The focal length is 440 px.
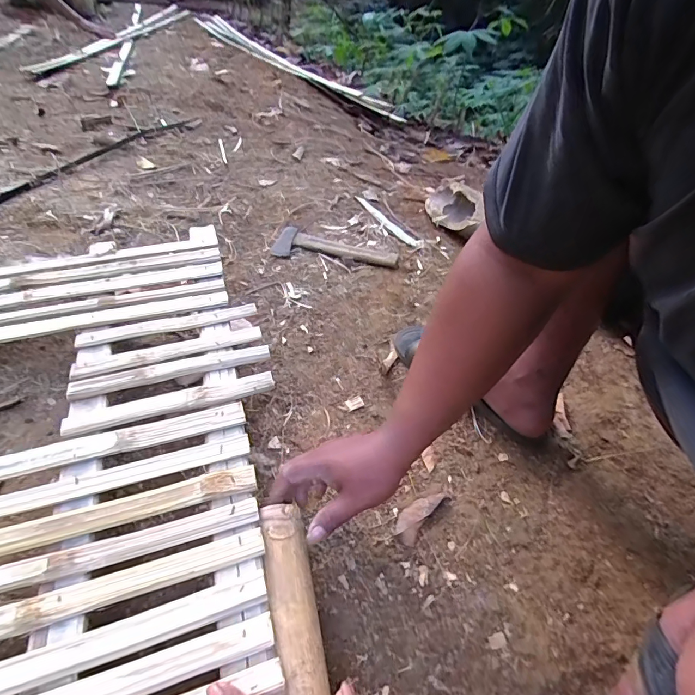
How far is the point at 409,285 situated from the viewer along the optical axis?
893 millimetres

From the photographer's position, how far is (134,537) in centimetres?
41.3

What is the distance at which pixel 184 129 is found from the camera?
145.8 cm

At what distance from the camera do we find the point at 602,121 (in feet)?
0.76

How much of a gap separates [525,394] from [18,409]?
0.69 m

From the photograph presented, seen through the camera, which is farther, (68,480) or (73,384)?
(73,384)

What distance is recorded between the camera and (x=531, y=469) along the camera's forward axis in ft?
1.97

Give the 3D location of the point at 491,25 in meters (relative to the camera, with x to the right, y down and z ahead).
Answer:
(0.591, -1.323, 1.790)

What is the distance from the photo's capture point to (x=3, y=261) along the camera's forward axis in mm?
830

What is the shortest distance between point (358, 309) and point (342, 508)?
0.47 m

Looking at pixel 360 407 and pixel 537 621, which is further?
pixel 360 407

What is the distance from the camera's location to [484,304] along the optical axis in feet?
1.25

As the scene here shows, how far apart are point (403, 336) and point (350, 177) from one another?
76.1 centimetres

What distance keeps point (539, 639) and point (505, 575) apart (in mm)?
65

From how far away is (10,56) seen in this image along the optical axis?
73.29 inches

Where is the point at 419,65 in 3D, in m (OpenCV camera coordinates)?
(0.344, -1.348, 2.081)

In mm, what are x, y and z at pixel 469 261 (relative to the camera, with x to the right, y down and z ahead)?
(106, -74, 378)

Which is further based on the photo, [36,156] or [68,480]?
[36,156]

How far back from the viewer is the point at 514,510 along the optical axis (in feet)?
1.82

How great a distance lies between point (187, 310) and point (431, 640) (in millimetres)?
516

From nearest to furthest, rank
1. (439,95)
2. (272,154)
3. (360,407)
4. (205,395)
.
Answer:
(205,395) → (360,407) → (272,154) → (439,95)

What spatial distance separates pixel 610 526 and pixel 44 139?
167.3 centimetres

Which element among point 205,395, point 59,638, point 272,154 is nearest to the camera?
point 59,638
